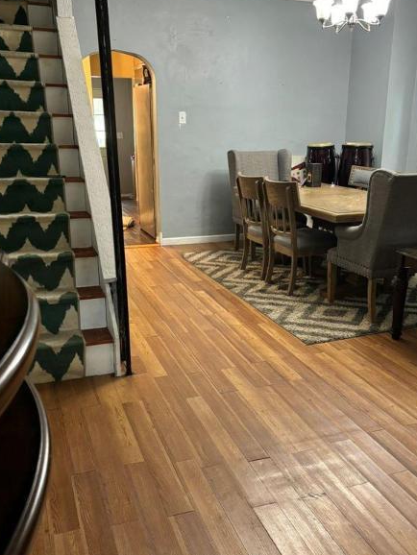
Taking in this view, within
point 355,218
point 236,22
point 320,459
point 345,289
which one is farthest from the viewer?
point 236,22

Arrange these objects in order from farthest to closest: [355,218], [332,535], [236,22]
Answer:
[236,22] → [355,218] → [332,535]

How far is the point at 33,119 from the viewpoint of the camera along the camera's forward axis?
336 centimetres

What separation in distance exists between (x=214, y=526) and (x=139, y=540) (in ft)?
0.84

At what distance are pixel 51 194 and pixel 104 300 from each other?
0.74 meters

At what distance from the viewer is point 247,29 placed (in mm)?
5857

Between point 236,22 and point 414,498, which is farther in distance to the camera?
point 236,22

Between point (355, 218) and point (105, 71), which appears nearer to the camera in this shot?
point (105, 71)

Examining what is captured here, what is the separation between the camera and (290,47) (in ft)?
19.9

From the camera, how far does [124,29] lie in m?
5.46

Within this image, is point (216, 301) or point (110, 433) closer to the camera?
point (110, 433)

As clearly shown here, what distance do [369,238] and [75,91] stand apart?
2036 mm

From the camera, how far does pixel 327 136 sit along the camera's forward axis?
6476mm

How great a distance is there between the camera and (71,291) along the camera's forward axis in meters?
2.92

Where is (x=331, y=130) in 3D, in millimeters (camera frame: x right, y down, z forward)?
(1504, -1791, 6468)

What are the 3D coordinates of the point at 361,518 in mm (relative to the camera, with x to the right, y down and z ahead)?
(540, 851, 1829)

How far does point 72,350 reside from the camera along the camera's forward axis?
2.78 metres

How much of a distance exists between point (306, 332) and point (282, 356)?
0.41 m

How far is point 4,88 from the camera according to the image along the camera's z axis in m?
3.41

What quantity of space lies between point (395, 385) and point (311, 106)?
4394 millimetres

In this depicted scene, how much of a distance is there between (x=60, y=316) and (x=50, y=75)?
1.73m

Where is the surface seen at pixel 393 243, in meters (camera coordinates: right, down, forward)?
(1.21, -0.22, 3.45)

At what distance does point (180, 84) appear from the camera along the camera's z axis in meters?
5.76
